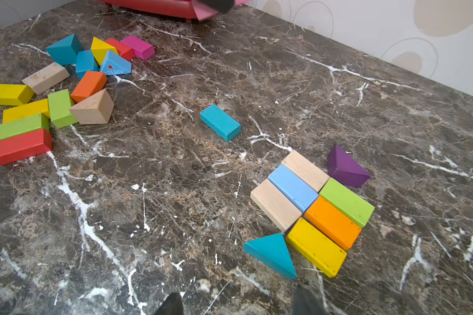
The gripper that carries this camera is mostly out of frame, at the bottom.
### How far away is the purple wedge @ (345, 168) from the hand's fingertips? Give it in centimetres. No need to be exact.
22

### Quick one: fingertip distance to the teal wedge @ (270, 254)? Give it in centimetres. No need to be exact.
12

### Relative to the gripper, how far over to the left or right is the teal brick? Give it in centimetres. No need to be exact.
left 3

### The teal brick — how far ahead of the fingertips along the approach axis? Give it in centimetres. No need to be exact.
25

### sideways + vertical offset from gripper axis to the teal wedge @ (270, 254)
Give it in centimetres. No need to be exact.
right 3, then down 6

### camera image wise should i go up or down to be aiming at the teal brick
up

